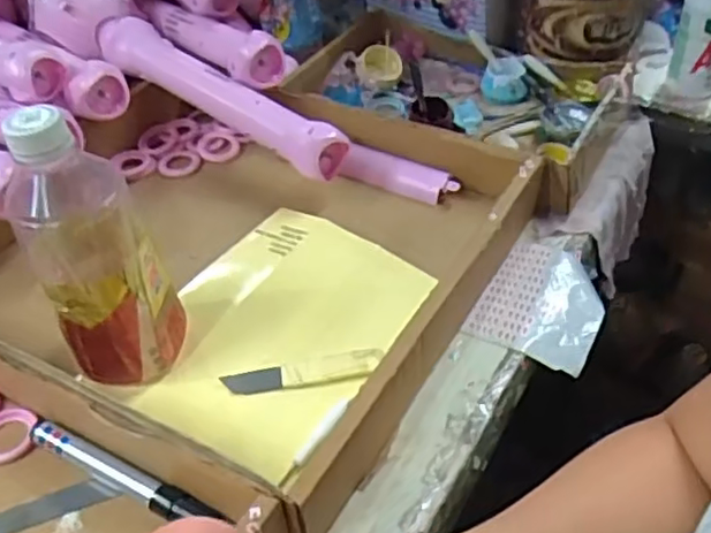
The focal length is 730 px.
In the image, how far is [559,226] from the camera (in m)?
0.59

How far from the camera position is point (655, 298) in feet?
3.06

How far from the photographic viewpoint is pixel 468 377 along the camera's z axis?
48.7 cm

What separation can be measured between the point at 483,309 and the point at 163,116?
1.215 ft

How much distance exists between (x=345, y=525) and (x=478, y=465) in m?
0.09

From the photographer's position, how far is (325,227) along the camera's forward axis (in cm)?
57.9

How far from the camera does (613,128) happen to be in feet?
2.02

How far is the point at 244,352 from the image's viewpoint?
1.633 ft

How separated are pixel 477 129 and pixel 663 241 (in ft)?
1.47

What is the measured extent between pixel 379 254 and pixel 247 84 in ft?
0.66

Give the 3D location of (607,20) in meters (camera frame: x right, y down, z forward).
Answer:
(0.244, -0.238, 0.680)

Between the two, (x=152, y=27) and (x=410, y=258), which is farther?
(x=152, y=27)

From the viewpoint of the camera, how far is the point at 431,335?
0.47 metres

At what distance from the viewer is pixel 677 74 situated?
70.6 cm

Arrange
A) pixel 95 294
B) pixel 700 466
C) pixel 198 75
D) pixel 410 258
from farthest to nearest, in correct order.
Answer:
pixel 198 75, pixel 410 258, pixel 95 294, pixel 700 466

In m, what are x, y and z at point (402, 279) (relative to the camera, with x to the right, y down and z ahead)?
(0.037, 0.009, 0.538)

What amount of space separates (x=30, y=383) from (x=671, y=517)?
0.36 metres

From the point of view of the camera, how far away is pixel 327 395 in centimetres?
47.4

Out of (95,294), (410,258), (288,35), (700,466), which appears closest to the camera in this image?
(700,466)

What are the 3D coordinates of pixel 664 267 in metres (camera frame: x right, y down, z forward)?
(0.420, 0.001, 0.955)

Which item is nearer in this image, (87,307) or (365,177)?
(87,307)

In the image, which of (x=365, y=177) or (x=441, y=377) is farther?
(x=365, y=177)

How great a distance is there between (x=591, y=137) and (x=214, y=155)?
1.109 feet
